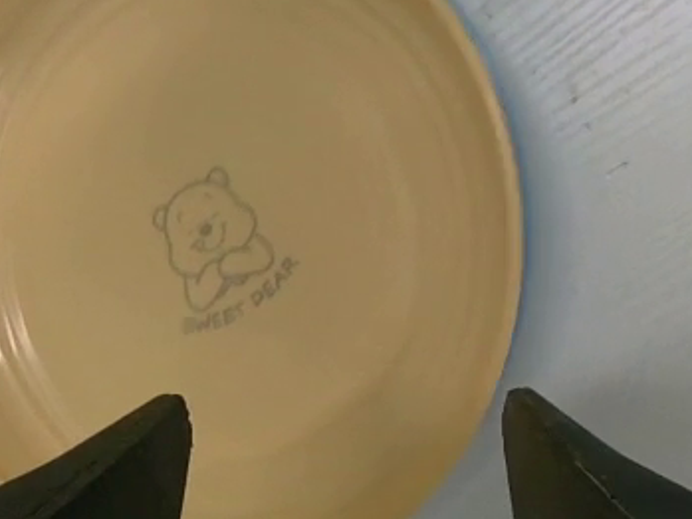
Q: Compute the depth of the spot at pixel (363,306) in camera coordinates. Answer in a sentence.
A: The spot at pixel (363,306) appears at a camera distance of 22.4 cm.
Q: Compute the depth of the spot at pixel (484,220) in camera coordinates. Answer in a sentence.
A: The spot at pixel (484,220) appears at a camera distance of 19.9 cm.
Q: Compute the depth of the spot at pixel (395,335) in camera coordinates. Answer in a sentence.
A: The spot at pixel (395,335) appears at a camera distance of 22.0 cm.
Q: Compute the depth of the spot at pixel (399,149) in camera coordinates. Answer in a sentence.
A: The spot at pixel (399,149) appears at a camera distance of 21.6 cm.
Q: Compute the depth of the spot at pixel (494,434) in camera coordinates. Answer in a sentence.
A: The spot at pixel (494,434) appears at a camera distance of 23.4 cm.
